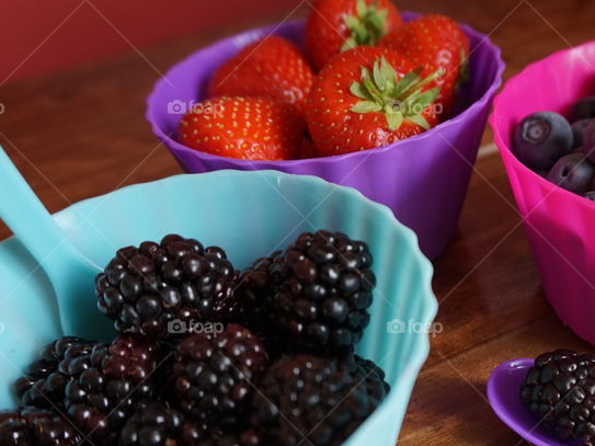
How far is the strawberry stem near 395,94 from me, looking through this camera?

22.0 centimeters

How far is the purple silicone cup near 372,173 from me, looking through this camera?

21.5 centimeters

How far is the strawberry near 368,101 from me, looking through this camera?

21.8 centimeters

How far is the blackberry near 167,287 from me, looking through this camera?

18.2 centimeters

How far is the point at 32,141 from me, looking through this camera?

31.1 centimeters

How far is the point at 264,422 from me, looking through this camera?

16.2 centimeters

